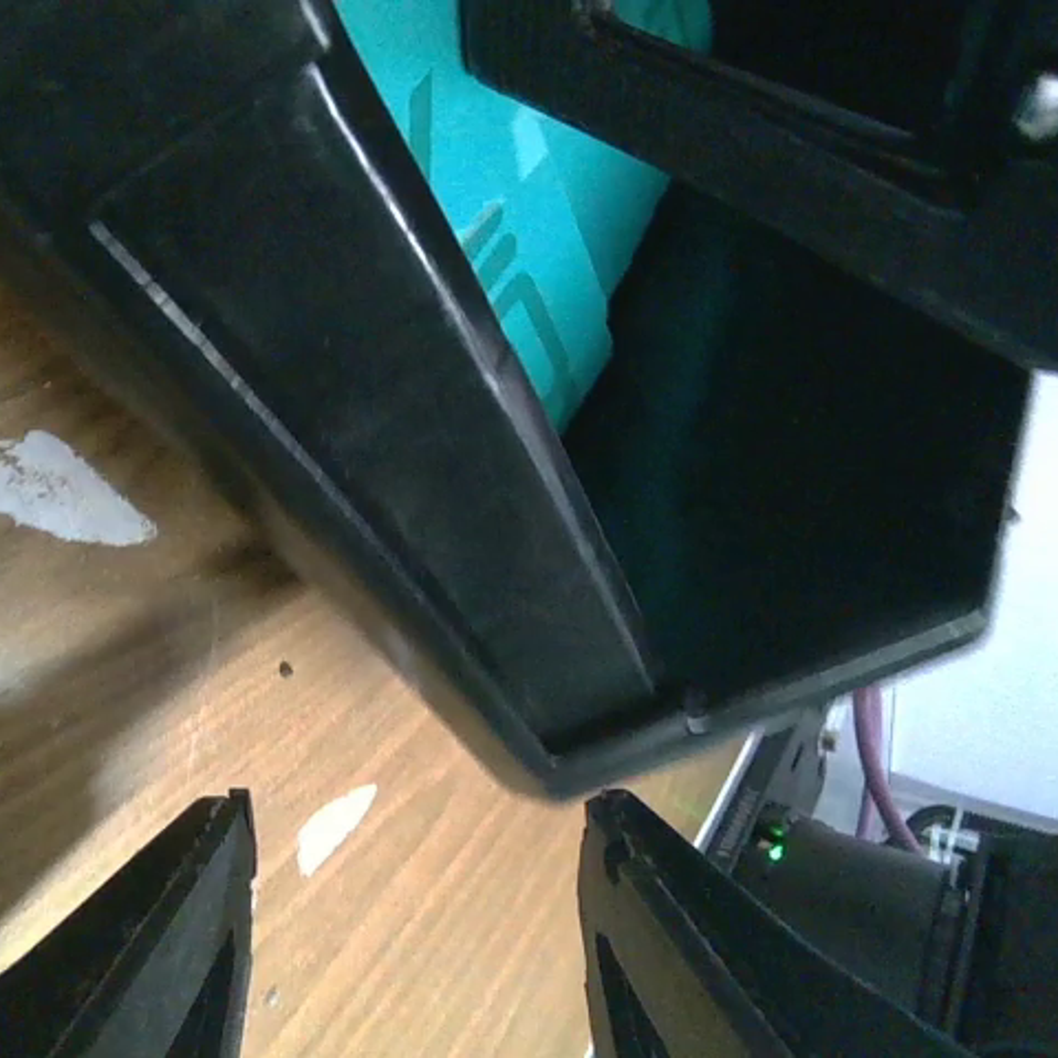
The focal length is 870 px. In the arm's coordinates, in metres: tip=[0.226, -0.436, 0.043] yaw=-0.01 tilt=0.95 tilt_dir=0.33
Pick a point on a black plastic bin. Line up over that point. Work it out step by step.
Black plastic bin: pixel (757, 530)
Where the gripper would land: (219, 772)
Offset right in the picture: about 0.054 m
Offset up in the picture: about 0.030 m
Picture right, in the arm's axes = (cos(yaw), sin(yaw)) = (cos(-0.01), sin(-0.01)) = (1.000, -0.010)
Picture up, in the arm's axes = (-sin(yaw), cos(yaw)) = (0.010, 1.000)
Move = offset right * picture right + offset up * picture up = 0.054 * (1.000, -0.010) + 0.030 * (0.010, 1.000) = (0.054, 0.029) m
New position = tip + move = (0.226, -0.436) + (0.054, 0.029) = (0.280, -0.407) m
Length of the move = sqrt(0.054^2 + 0.029^2) = 0.061 m
Already lined up (within 0.02 m)? 0.061 >= 0.02, so no
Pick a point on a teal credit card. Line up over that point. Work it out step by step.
Teal credit card: pixel (547, 208)
Where the gripper would land: (219, 772)
Offset right in the picture: about 0.051 m
Offset up in the picture: about 0.077 m
Picture right, in the arm's axes = (cos(yaw), sin(yaw)) = (cos(-0.01), sin(-0.01)) = (1.000, -0.010)
Picture up, in the arm's axes = (-sin(yaw), cos(yaw)) = (0.010, 1.000)
Move = offset right * picture right + offset up * picture up = 0.051 * (1.000, -0.010) + 0.077 * (0.010, 1.000) = (0.052, 0.076) m
New position = tip + move = (0.226, -0.436) + (0.052, 0.076) = (0.278, -0.360) m
Length of the move = sqrt(0.052^2 + 0.076^2) = 0.092 m
Already lined up (within 0.02 m)? 0.092 >= 0.02, so no
